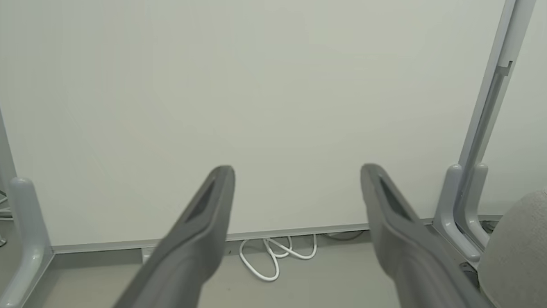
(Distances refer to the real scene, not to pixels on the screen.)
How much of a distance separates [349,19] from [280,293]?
591 millimetres

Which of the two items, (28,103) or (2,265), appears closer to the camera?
(28,103)

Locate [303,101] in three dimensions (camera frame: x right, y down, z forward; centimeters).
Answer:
(6.2, -10.8, 69.0)

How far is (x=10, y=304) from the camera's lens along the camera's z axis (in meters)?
0.626

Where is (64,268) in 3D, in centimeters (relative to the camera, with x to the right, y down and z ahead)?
(-46.8, 25.8, 80.2)

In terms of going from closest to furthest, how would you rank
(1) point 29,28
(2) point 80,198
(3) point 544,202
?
1. (3) point 544,202
2. (1) point 29,28
3. (2) point 80,198

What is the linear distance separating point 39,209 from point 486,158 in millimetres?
1032

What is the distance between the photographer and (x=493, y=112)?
2.494ft

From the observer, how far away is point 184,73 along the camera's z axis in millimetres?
638

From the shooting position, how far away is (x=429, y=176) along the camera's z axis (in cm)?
82.0

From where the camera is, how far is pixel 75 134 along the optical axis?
66.1 cm

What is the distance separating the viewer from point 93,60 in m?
0.610

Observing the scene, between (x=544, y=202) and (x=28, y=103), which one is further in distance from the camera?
(x=28, y=103)

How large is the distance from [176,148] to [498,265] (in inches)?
25.54

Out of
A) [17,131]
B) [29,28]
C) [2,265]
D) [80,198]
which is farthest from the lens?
[2,265]

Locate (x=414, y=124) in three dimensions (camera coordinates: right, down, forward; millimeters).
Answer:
(325, -67, 750)

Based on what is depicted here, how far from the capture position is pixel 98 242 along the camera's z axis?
768mm

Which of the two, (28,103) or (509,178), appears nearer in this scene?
(28,103)

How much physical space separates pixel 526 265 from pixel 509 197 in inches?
18.48

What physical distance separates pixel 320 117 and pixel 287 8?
8.85 inches

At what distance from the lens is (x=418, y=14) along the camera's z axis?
644 millimetres

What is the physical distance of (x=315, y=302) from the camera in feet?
2.380

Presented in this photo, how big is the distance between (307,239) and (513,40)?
0.691 meters
